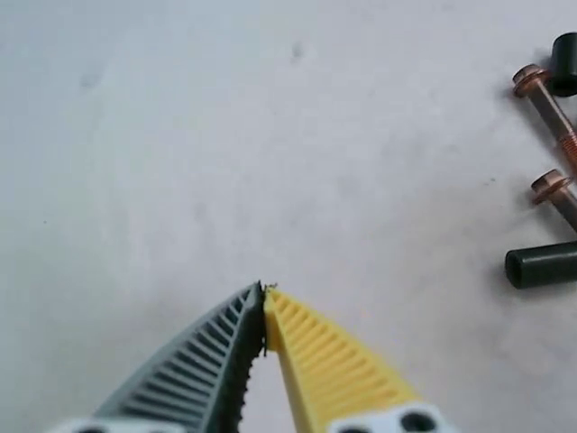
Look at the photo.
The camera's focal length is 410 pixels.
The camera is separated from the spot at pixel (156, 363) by 9.5 centimeters.
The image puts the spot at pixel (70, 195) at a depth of 24.6 centimeters.
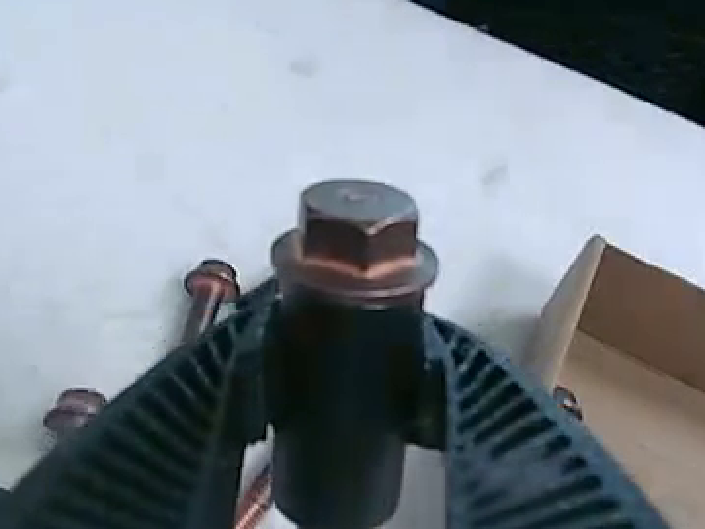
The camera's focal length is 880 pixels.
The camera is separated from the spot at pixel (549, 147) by 46.2 centimeters.
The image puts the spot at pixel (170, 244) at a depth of 35.5 centimeters.
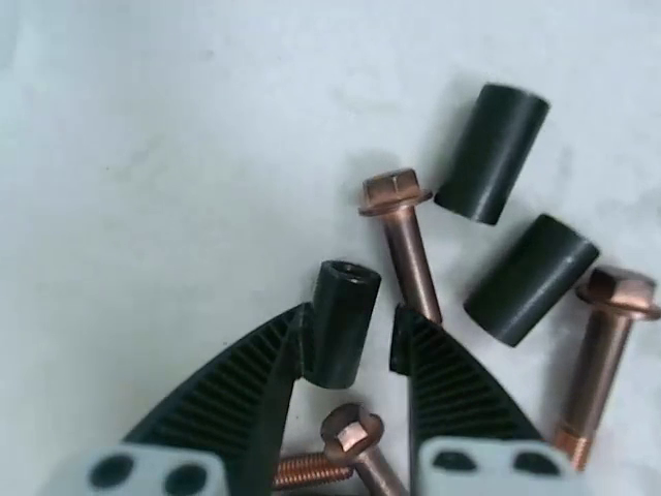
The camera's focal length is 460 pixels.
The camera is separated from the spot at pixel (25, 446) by 17.9 centimeters.
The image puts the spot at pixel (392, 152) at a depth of 14.4 centimeters.
